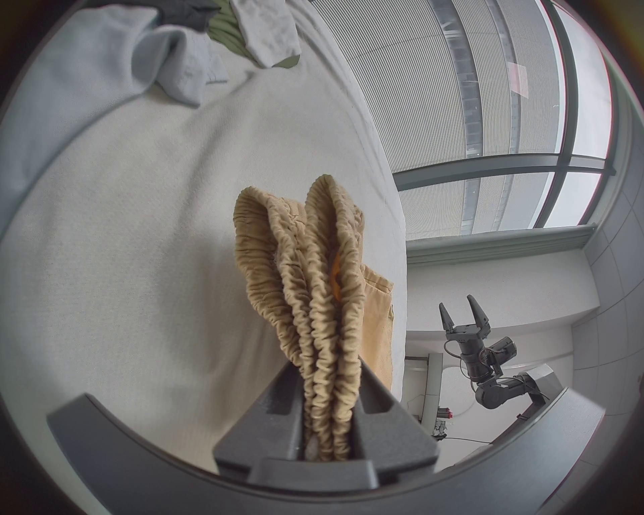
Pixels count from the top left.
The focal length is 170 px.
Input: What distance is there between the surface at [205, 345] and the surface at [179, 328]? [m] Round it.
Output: Around 0.02m, point to point.
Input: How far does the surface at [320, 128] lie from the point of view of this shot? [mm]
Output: Roughly 230mm from the viewpoint.
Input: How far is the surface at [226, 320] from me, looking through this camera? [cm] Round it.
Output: 10cm from the camera.
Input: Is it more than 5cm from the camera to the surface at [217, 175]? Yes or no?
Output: Yes
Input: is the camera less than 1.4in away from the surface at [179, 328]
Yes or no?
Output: No
